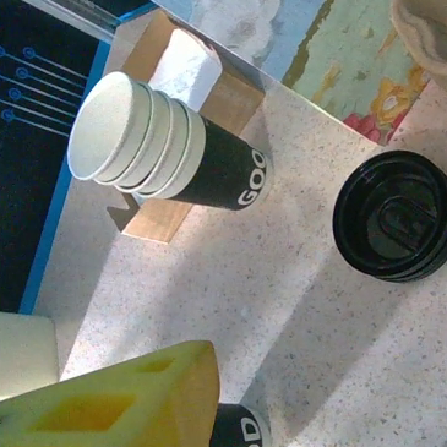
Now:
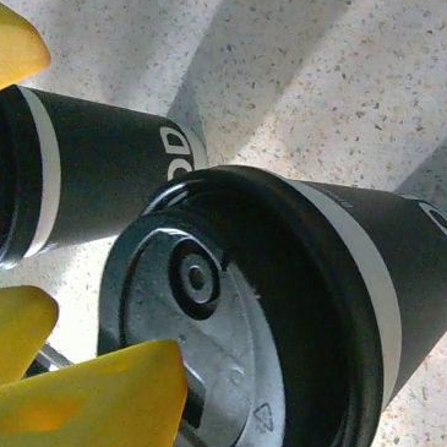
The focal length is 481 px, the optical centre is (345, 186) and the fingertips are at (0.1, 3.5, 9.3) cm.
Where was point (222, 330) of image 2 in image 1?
out of view
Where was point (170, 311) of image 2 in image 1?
out of view
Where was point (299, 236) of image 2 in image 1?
out of view
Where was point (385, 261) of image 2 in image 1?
out of view
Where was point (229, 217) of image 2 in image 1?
out of view
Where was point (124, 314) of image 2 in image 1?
out of view
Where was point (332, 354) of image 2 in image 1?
out of view
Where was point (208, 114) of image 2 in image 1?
[274, 403]
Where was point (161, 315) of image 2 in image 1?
out of view
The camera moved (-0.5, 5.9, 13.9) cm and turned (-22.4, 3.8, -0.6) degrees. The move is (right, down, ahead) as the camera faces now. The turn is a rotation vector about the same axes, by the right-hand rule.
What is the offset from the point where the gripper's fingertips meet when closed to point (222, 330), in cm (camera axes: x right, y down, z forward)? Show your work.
In image 1: out of view, so can't triangulate
Estimated depth ≈ 10.5 cm
Right of the camera = (x - centre x) × depth / focal length = (222 - 345) × 10.5 / 481 = -2.7 cm
Down from the camera = (y - centre y) × depth / focal length = (330 - 186) × 10.5 / 481 = 3.1 cm
Offset = (right, down, depth) - fingertips = (-2.7, 3.1, 10.5) - (0.1, 3.5, 9.3) = (-2.8, -0.4, 1.2) cm
Is that point where the fingertips would close? maybe
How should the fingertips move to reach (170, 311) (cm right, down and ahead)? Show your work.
In image 1: out of view, so can't triangulate
Estimated depth ≈ 11.4 cm
Right of the camera = (x - centre x) × depth / focal length = (170 - 345) × 11.4 / 481 = -4.1 cm
Down from the camera = (y - centre y) × depth / focal length = (311 - 186) × 11.4 / 481 = 3.0 cm
Offset = (right, down, depth) - fingertips = (-4.1, 3.0, 11.4) - (0.1, 3.5, 9.3) = (-4.2, -0.5, 2.1) cm
Is that point where the fingertips would close? no
